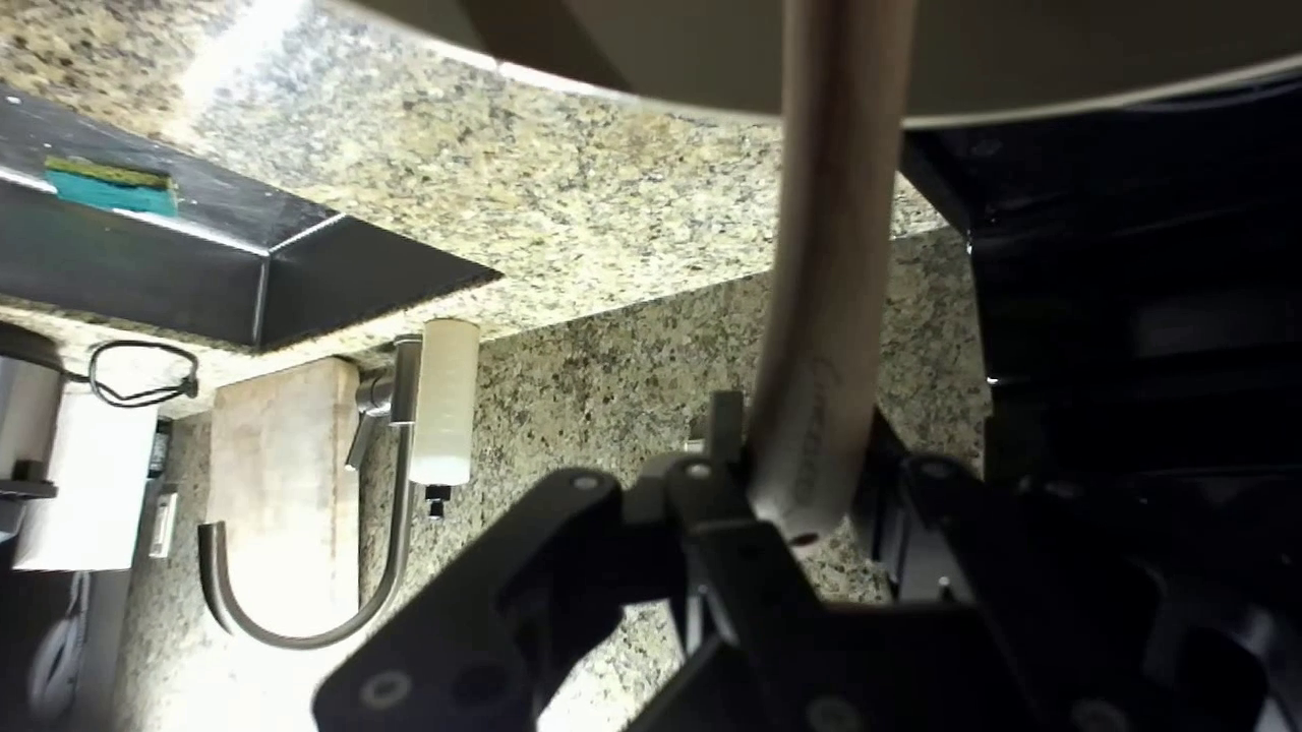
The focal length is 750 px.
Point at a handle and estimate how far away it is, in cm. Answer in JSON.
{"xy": [844, 234], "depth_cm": 13.2}
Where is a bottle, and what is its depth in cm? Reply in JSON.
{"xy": [446, 402], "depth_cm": 82.0}
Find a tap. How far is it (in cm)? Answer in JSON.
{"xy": [407, 382], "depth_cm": 86.1}
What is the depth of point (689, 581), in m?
0.104
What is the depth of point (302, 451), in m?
1.011
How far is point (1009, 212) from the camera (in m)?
0.427
